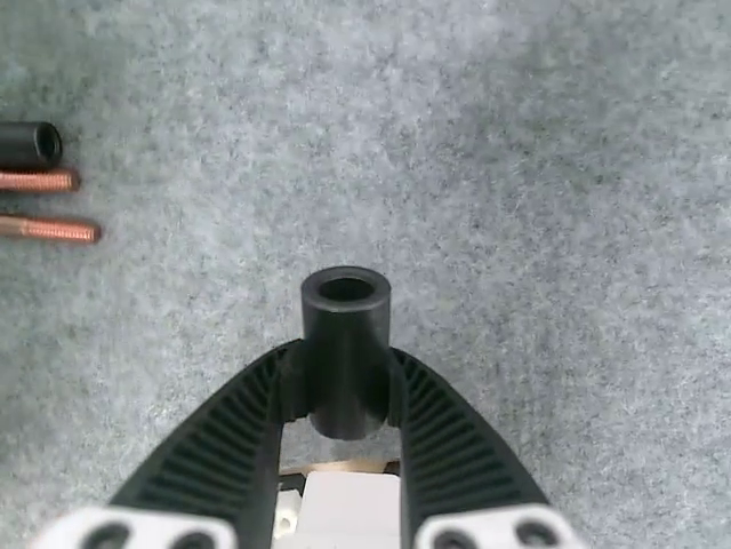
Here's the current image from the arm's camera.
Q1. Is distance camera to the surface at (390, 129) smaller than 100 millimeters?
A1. No.

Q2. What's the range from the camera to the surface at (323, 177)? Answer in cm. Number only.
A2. 22.8

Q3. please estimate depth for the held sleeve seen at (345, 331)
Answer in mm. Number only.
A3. 113

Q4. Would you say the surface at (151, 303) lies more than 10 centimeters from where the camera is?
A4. Yes.

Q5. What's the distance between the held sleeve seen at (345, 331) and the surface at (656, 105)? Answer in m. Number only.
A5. 0.190

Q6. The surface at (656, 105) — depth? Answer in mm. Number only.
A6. 224

